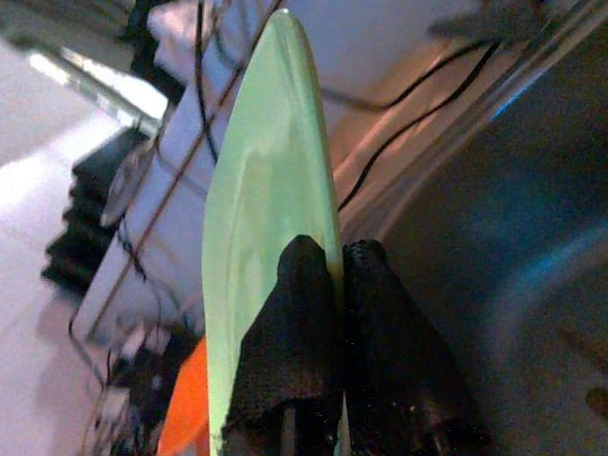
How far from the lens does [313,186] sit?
9.0cm

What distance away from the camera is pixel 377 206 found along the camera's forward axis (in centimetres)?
39.5

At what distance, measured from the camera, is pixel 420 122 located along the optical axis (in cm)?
39.8

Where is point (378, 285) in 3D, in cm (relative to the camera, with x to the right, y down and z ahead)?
(1.4, 1.1, 7.4)

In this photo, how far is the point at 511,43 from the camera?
323mm

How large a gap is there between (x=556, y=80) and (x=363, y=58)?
17.0 centimetres

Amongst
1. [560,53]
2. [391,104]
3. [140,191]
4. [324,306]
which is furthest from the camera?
[140,191]

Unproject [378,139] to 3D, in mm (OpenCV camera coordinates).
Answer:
(82, -98, 427)

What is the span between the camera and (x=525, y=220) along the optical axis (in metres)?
0.35

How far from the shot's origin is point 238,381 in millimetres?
63

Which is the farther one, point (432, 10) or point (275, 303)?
point (432, 10)

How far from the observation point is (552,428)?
0.31 metres

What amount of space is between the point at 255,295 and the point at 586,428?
0.29 metres

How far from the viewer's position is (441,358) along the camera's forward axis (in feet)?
0.21

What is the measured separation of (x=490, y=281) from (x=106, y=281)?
0.59 m

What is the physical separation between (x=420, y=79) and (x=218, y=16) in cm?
20.2

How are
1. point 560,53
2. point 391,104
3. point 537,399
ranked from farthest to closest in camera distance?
point 391,104, point 537,399, point 560,53

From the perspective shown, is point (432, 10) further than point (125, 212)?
No

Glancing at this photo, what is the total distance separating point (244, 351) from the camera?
0.07 meters

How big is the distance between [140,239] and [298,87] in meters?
0.54

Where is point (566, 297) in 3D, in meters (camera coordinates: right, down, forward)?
(0.240, 0.063, 0.350)

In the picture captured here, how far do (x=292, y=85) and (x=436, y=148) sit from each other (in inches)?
11.08
